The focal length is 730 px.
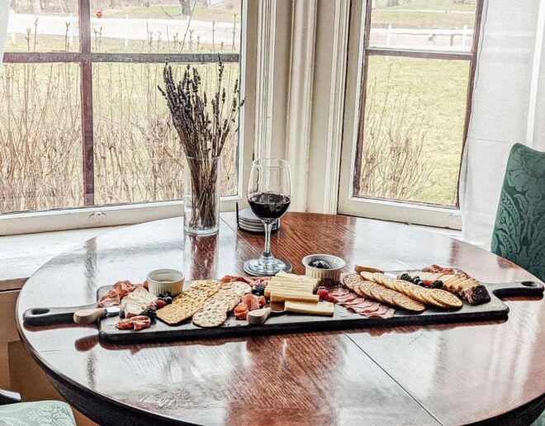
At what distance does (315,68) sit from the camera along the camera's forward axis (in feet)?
9.16

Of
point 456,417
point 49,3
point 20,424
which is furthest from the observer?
point 49,3

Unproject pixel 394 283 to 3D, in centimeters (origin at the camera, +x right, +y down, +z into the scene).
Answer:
(28, 16, 164)

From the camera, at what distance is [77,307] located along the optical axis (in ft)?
4.90

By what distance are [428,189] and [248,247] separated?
3.86 feet

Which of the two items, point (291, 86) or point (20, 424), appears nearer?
point (20, 424)

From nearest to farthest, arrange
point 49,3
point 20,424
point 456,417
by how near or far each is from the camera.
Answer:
1. point 456,417
2. point 20,424
3. point 49,3

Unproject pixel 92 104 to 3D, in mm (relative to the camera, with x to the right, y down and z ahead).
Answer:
(-650, -391, 2619)

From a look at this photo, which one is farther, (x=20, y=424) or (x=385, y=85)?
(x=385, y=85)

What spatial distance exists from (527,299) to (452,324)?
261 millimetres

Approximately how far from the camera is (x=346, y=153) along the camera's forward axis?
9.52 ft

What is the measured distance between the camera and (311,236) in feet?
6.79

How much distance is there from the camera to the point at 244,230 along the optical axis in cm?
211

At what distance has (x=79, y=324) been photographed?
146 cm

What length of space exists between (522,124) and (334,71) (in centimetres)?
72

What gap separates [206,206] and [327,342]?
719 mm

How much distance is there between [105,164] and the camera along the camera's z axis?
2691mm

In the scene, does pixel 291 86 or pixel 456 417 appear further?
pixel 291 86

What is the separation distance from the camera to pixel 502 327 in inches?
59.9

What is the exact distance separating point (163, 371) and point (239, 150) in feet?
5.53

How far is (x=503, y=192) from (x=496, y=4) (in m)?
0.69

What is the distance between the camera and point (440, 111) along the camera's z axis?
2.82m

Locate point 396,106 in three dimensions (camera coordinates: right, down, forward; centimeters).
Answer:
(49, -42, 285)
